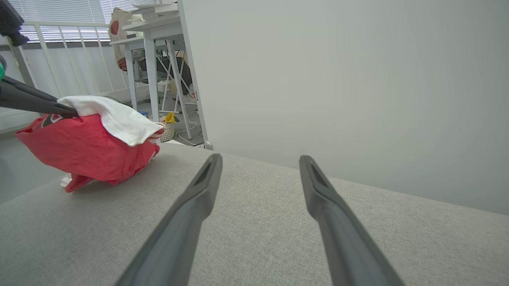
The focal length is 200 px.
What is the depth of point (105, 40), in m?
2.430
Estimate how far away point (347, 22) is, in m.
0.409
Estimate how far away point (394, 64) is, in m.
0.394
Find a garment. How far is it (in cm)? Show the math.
Pixel: (87, 147)
Opposite edges: (60, 98), (132, 176)
Size in the image = √((132 − 60)² + (176 − 98)²) = 106 px
Physical size ≈ 15.3 cm
Depth = focal length × physical size / size in the image = 200 × 15.3 / 106 = 28.9 cm
